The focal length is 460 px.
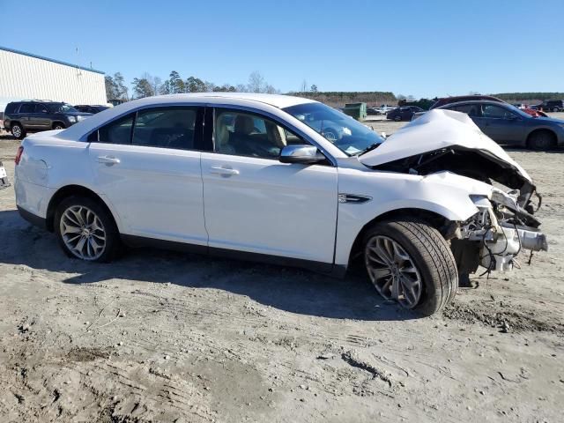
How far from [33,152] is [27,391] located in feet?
9.70

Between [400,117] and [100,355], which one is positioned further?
[400,117]

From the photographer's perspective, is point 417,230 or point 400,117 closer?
point 417,230

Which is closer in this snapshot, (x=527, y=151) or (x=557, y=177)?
(x=557, y=177)

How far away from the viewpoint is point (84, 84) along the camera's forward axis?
1914 inches

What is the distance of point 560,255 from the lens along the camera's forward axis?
4781mm

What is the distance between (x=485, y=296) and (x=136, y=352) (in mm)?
2846

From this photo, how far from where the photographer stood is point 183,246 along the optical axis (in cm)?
435

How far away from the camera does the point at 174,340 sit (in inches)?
131

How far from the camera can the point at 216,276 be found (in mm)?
4410

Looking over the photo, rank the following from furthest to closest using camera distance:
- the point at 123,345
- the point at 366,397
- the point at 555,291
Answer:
the point at 555,291
the point at 123,345
the point at 366,397

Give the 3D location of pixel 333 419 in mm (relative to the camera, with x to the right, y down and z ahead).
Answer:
(284, 1143, 2506)

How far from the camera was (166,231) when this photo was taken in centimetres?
438

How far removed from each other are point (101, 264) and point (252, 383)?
8.61 feet

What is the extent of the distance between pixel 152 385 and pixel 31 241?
3683 millimetres

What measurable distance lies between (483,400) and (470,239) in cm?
135

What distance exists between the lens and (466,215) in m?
3.38

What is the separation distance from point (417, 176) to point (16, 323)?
339 cm

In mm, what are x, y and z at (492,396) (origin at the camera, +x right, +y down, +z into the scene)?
(1224, 1075, 2650)

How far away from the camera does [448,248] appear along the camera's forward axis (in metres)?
3.45

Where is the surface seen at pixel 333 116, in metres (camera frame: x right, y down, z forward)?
(0.52, -0.95, 4.58)

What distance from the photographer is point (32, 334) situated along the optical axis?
3.47 metres

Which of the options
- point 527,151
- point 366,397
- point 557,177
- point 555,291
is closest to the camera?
point 366,397
